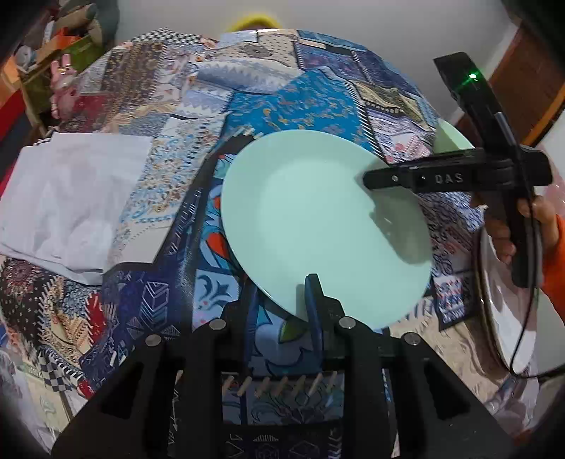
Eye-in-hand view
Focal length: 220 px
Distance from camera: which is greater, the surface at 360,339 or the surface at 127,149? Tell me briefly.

The surface at 127,149 is the farther one.

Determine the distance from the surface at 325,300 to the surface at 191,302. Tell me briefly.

Around 3 in.

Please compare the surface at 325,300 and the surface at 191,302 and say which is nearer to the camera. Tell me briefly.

Looks like the surface at 325,300.

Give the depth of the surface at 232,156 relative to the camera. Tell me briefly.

Estimated at 7 in.

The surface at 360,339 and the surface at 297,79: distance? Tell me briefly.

About 14 in apart.

